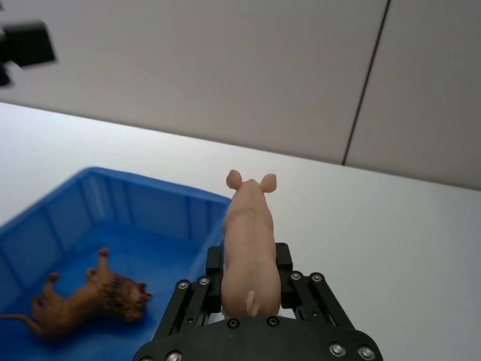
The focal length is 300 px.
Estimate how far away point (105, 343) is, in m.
0.242
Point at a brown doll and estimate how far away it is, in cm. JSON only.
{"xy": [86, 296], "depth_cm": 24.1}
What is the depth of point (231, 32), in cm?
44.7
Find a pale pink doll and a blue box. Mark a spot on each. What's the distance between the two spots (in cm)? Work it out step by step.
Pale pink doll: pixel (251, 241), depth: about 15.2 cm
Blue box: pixel (143, 195), depth: about 32.1 cm
Gap in the image plane: about 11.1 cm
Depth gap = 32.1 - 15.2 = 16.9 cm
Total distance = sqrt(gap in the image plane^2 + depth gap^2) = sqrt(11.1^2 + 16.9^2) = 20.2 cm
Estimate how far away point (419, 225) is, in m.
0.386
